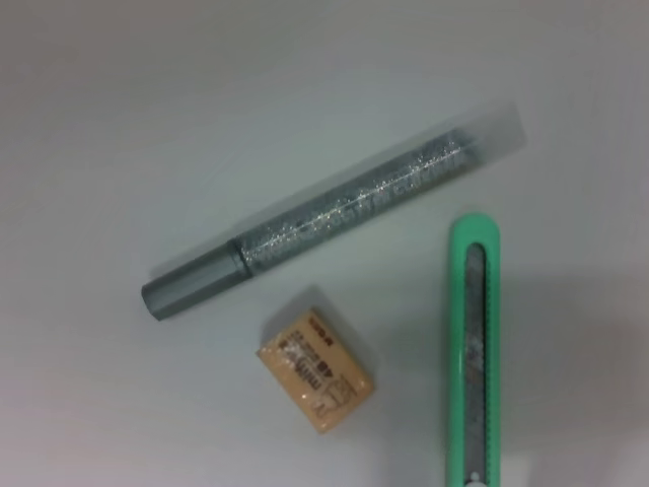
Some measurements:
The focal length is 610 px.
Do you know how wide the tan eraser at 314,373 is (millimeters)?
Approx. 22 millimeters
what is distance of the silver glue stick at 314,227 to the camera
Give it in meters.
Approx. 0.190 meters
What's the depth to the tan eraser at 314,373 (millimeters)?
Approx. 184 millimeters
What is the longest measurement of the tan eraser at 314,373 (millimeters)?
Approx. 32 millimeters
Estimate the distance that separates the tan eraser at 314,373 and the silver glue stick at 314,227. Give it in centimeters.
Approx. 4.4 centimeters
